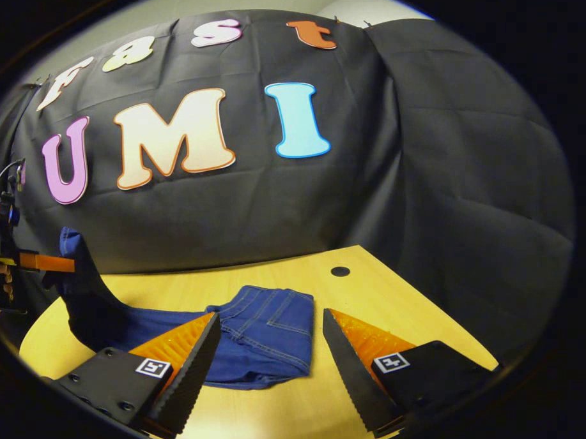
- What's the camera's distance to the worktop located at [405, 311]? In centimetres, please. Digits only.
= 36.4
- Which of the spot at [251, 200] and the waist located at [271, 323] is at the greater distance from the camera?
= spot at [251, 200]
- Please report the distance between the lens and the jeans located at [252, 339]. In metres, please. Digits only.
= 0.297
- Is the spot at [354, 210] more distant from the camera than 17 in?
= yes
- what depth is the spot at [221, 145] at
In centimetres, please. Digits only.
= 51.9
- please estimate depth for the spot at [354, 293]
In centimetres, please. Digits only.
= 46.4
